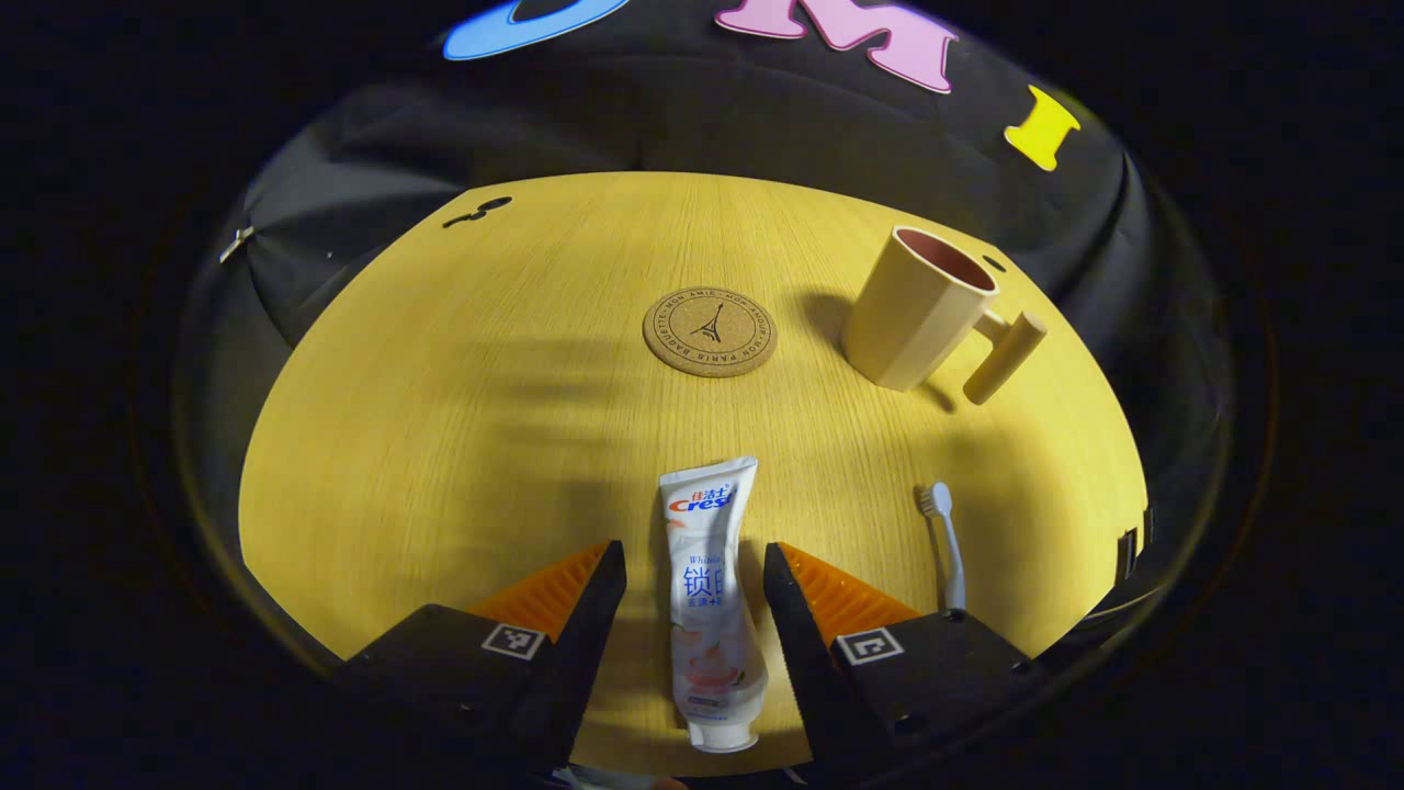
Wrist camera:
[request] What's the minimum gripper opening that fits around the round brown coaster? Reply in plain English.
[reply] Probably around 3.4 inches.
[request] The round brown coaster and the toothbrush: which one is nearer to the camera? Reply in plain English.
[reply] Looks like the toothbrush.
